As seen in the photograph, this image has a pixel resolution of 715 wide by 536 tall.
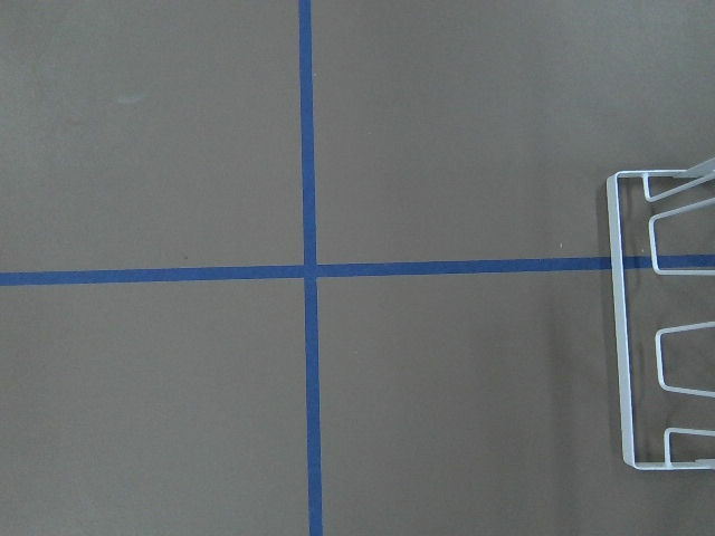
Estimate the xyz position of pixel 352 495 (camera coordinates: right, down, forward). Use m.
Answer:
(-0.004, 0.170, 0.392)

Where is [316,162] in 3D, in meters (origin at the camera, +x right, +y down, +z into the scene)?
(-0.032, -0.086, 0.413)

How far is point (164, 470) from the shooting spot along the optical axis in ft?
1.278

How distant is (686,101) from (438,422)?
1.087 feet

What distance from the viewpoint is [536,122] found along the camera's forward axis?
0.419 metres

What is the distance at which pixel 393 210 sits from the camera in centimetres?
41.1

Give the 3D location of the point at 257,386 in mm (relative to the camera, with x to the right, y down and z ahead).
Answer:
(-76, 89, 397)

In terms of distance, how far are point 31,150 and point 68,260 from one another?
94 mm

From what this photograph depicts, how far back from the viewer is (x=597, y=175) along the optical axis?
417 mm

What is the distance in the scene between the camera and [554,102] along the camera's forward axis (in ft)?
1.383

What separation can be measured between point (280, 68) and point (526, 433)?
347mm

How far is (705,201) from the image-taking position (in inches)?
15.79

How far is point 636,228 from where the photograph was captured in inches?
16.26

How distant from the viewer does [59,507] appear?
38.5 cm

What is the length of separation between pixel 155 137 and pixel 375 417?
0.279 m

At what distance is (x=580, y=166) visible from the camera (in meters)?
0.417

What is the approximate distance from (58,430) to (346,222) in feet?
0.884

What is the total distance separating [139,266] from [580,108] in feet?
1.227
